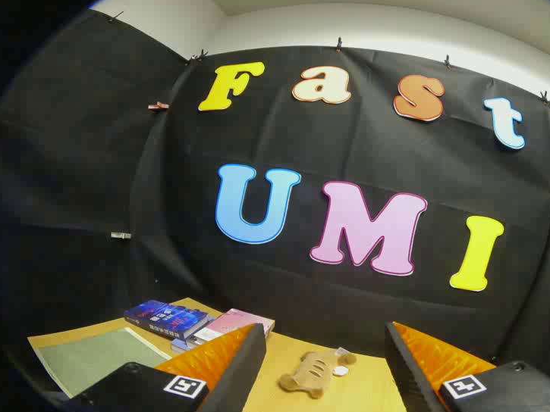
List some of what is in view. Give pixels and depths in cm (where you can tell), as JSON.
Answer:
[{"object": "tan plush toy", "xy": [315, 372], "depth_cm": 45.6}, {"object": "wooden table", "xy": [353, 407], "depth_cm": 35.5}, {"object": "green mat", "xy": [92, 361]}, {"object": "pink book", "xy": [233, 323], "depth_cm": 63.9}]

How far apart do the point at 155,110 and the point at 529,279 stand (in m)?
1.95

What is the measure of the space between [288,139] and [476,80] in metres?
0.87

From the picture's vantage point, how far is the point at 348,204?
794 mm

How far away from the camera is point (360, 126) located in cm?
81.4

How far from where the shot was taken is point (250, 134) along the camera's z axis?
0.97 meters

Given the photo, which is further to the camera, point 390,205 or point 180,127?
point 180,127

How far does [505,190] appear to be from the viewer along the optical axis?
1.972ft

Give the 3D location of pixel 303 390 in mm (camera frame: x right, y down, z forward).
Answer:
(37, 503, 438)

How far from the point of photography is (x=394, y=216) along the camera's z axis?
0.74m

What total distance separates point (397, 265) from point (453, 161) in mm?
464

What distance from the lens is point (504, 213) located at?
59.4 cm

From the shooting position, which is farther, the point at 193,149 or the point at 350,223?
the point at 193,149

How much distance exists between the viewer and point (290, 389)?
423mm

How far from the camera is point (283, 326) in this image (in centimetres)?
82.4

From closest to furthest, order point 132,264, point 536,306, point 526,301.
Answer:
point 536,306, point 526,301, point 132,264

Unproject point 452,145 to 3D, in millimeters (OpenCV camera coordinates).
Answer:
(605, -269, 692)

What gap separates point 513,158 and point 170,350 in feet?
4.48
